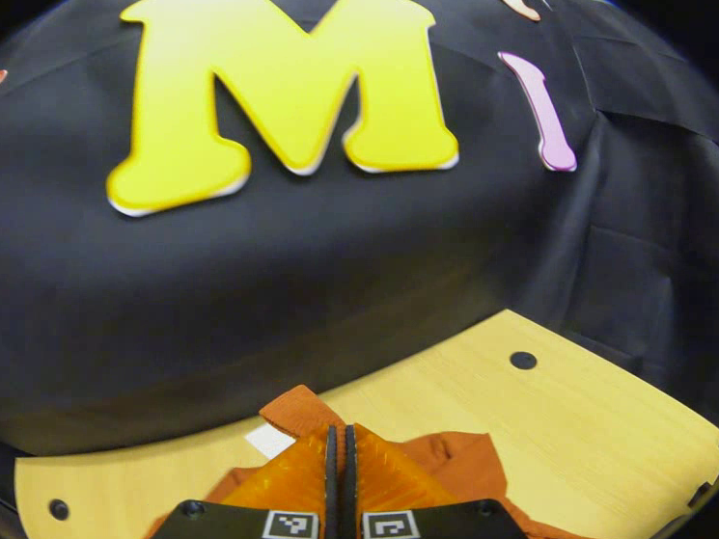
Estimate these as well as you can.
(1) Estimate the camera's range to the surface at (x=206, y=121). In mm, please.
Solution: approximately 224 millimeters
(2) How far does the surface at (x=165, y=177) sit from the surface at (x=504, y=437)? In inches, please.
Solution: approximately 20.7 inches
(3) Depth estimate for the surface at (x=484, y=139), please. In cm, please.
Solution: approximately 38.3 centimeters
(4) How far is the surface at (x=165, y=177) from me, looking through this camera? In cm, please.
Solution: approximately 22.2 centimeters
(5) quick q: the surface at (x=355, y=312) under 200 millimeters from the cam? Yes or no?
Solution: no
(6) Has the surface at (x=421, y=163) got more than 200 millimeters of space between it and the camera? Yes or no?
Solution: yes
